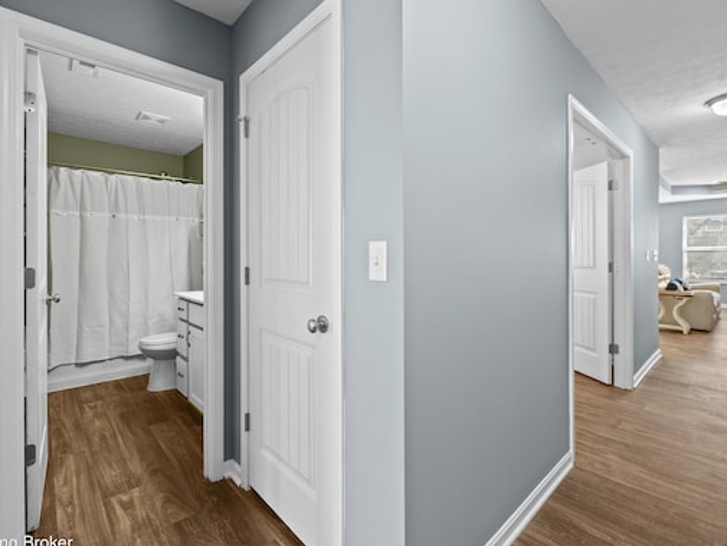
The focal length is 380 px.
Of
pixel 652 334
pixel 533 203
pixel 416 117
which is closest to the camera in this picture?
pixel 416 117

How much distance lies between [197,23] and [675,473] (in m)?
3.52

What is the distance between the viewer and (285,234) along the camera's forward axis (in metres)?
1.68

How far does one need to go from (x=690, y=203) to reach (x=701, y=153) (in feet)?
15.6

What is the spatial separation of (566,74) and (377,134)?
5.28 feet

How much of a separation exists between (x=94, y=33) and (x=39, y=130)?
0.50 metres

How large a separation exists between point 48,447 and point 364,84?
2.76 m

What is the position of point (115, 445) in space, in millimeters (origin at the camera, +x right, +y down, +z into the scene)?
(-1546, 1077, 2450)

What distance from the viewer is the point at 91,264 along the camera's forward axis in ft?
12.2

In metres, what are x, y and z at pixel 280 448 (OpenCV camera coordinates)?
(-0.38, 0.79, 1.75)

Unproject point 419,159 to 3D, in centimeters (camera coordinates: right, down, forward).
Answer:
(18, -36, 119)

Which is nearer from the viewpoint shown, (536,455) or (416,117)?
(416,117)

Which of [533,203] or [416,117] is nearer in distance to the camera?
[416,117]

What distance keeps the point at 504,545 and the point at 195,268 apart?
3.97 m

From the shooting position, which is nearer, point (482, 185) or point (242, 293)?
point (482, 185)

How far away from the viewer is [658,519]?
173 cm

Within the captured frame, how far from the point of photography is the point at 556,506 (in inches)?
72.2

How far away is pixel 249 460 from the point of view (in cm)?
199

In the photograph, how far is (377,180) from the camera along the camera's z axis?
1.22 metres

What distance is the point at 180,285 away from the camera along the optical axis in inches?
169

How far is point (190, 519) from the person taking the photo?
1.77 m

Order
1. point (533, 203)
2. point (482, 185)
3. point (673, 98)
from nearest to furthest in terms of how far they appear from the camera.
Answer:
point (482, 185)
point (533, 203)
point (673, 98)

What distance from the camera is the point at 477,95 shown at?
1.43 meters
